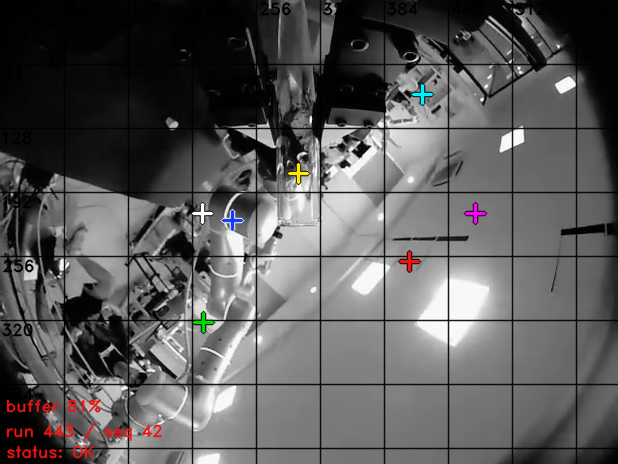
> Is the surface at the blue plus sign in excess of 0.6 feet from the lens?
yes
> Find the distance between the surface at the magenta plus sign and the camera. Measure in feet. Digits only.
6.2
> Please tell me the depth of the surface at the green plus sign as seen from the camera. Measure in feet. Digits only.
15.9
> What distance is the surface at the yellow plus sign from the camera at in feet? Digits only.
0.3
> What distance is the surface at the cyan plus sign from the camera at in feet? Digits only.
11.0
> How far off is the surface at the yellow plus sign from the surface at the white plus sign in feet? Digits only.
11.0
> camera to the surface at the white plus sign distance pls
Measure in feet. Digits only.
10.1
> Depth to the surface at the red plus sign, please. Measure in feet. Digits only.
8.3
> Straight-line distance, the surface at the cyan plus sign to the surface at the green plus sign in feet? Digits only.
26.4
